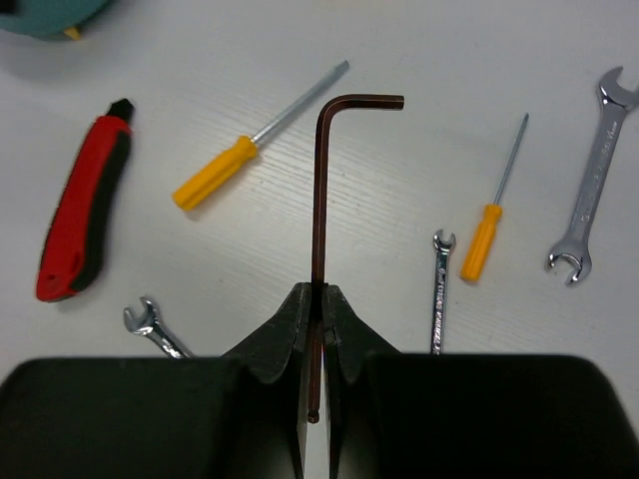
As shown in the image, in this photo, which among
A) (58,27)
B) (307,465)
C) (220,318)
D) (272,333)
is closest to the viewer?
(272,333)

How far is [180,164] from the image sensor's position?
0.291 m

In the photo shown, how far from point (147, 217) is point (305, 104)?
141mm

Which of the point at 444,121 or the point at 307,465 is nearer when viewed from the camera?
the point at 307,465

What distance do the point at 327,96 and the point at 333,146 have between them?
0.040 m

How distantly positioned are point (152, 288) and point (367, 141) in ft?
0.599

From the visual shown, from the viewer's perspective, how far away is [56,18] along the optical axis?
0.302 metres

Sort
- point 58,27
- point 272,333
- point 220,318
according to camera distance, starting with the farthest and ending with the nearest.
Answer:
point 58,27
point 220,318
point 272,333

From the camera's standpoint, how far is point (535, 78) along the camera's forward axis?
0.875ft

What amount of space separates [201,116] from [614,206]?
28.8cm

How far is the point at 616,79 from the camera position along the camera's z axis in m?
0.256

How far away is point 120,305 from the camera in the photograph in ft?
0.902

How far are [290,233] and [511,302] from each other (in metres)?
0.147

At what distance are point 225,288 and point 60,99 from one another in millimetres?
217

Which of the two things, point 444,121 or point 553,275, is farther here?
point 444,121

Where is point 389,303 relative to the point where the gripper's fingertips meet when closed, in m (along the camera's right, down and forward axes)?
(0.047, 0.021, 0.100)

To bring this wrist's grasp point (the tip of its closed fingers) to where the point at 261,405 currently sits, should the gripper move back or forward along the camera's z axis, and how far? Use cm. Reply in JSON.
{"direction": "back", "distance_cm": 9.5}

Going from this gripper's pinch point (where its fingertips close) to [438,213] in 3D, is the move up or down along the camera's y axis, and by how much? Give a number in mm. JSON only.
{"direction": "up", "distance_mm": 37}

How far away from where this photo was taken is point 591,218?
0.789 feet

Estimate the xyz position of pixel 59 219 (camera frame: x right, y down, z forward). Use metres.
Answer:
(-0.180, -0.013, 0.273)

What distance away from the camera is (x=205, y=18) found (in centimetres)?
31.6

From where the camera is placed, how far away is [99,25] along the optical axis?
1.082ft

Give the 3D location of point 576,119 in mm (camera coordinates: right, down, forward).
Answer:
(172, -78, 257)

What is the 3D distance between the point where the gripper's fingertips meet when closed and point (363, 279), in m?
0.111

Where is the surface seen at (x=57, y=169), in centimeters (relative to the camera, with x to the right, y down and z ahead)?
(-20.3, -5.4, 30.6)

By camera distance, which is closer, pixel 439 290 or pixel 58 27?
pixel 439 290

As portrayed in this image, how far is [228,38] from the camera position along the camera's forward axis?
1.012 feet
